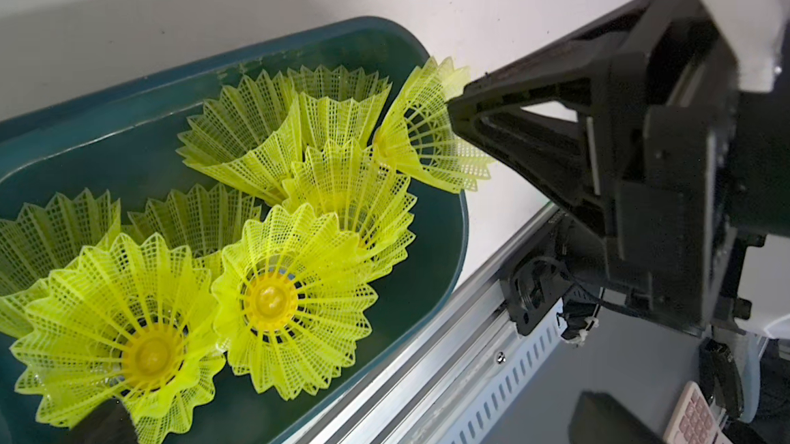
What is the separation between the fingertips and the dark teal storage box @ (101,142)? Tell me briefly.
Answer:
About 18.3 cm.
